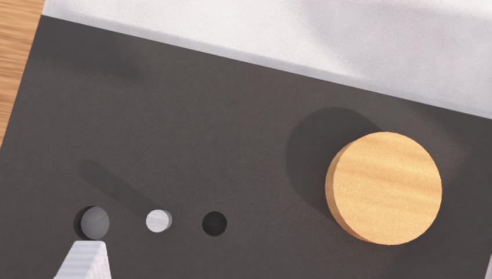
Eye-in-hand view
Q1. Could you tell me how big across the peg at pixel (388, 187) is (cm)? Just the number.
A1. 4.2

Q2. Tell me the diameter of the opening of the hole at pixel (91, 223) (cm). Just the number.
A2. 1.3

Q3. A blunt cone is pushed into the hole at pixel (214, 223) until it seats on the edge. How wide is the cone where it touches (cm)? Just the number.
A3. 0.9

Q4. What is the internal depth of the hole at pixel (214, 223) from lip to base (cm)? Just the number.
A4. 0.6

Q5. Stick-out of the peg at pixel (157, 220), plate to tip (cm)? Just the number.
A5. 1.9

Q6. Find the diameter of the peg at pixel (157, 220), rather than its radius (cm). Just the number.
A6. 0.7

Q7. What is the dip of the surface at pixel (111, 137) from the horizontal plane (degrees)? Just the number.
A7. 0

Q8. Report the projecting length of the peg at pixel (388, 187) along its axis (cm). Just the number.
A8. 1.1

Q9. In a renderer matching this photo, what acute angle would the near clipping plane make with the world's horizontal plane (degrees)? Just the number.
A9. 10

